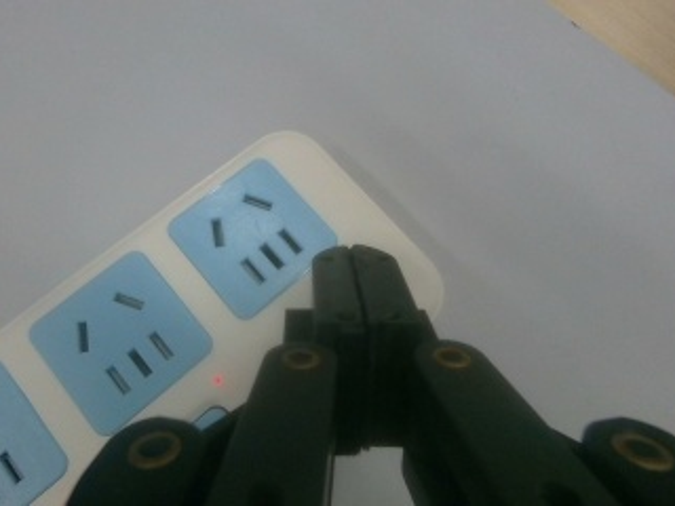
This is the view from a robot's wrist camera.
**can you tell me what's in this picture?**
a black gripper is held over a white power strip with blue socket panels, lying on a plain pale grey surface.

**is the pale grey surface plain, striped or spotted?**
plain

**In this picture, how far from the camera is the small red light at column 218, row 380?**
4.4 inches

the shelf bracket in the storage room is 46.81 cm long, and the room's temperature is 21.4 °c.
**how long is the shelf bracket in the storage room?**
the shelf bracket is 46.81 cm long.

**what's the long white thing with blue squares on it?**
a power strip

